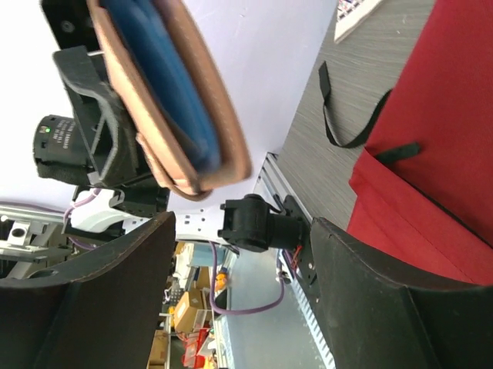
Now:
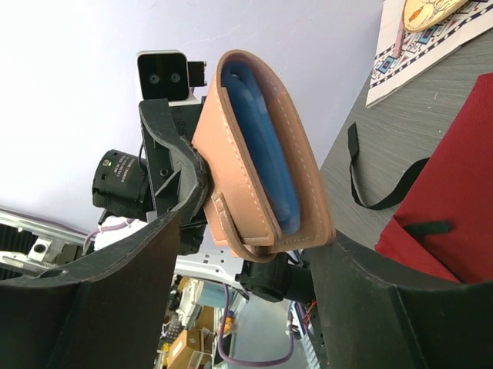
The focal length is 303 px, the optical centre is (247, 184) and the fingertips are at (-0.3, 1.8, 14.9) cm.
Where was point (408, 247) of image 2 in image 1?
[380, 175]
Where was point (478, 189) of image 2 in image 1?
[445, 105]
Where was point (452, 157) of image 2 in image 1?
[418, 76]
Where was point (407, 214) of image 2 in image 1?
[378, 143]
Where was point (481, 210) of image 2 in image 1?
[448, 126]
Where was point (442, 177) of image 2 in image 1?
[409, 99]
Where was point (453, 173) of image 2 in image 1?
[419, 93]
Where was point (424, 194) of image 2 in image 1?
[392, 119]
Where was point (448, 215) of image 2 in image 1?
[417, 137]
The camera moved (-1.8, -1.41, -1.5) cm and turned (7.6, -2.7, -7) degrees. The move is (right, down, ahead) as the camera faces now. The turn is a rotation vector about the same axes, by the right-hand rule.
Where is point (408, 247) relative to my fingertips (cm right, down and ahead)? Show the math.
Same point in image 1: (380, 175)
Lens distortion: small
Without the rotation = (380, 175) rotated by (-7.6, 2.7, 7) degrees = (396, 233)
Disparity in y = 233 - 247 = -14 px
Pixels from centre = 233 - 184 = 49 px
Depth = (focal length * move down - pixels from centre * move ahead) / disparity = (303 * (-1.41) - 49 * (-1.5)) / (-14) = (-427.23 - (-73.5)) / (-14) = -353.73 / (-14) = 25.3 cm
Right of the camera: about 13.6 cm
Down from the camera: about 5.3 cm
Offset = (right, down, depth) - fingertips = (13.6, 5.3, 25.3) - (-0.3, 1.8, 14.9) = (13.9, 3.5, 10.4) cm
Between the fingers? no
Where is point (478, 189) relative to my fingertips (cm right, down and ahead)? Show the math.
Same point in image 1: (445, 105)
Lens distortion: too large to triangulate
Estimated depth: about 21.5 cm
Right of the camera: about 16.7 cm
Down from the camera: about 0.4 cm
Offset = (right, down, depth) - fingertips = (16.7, 0.4, 21.5) - (-0.3, 1.8, 14.9) = (17.0, -1.4, 6.6) cm
Between the fingers? no
